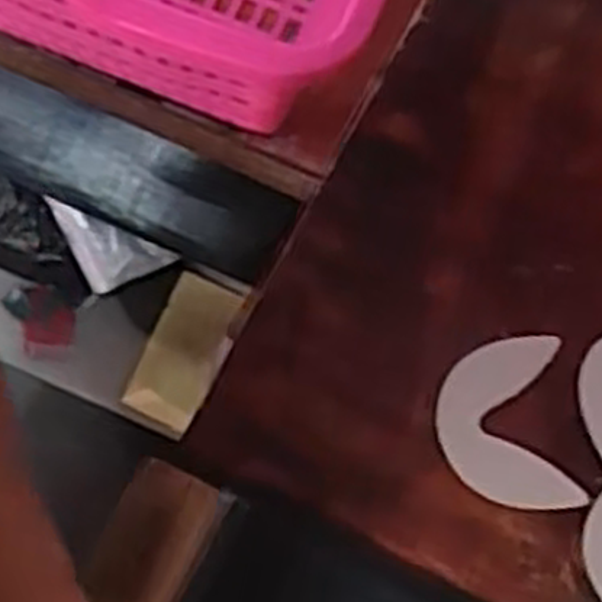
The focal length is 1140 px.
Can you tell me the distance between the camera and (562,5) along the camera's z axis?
21.43 inches

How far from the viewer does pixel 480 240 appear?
0.503 metres

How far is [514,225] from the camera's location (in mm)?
505

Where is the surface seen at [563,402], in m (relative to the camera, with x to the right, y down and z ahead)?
(0.108, 0.042, 0.473)

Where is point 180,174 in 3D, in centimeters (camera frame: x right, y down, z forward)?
(-12.4, -13.0, 116.9)

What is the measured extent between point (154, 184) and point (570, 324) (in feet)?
2.481

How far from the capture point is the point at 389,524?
458 millimetres

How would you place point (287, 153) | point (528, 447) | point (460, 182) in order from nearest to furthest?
1. point (528, 447)
2. point (460, 182)
3. point (287, 153)

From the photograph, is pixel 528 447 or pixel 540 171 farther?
pixel 540 171

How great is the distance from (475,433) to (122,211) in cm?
78.8

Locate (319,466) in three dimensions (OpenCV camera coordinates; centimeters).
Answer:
(0.8, 6.8, 46.6)

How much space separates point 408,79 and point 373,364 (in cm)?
13.9

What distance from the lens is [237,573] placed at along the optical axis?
0.441 metres

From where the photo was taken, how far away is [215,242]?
1.183 meters

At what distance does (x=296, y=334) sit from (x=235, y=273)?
70.6cm

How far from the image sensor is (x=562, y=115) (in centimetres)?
52.8

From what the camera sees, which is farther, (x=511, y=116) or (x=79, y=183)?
(x=79, y=183)

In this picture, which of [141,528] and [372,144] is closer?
[141,528]

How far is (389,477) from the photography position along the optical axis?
46.3cm

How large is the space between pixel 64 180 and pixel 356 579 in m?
0.826

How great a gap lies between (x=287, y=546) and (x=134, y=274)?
0.799 meters

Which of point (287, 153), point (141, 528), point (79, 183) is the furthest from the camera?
point (79, 183)

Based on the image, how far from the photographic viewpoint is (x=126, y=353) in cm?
121.6
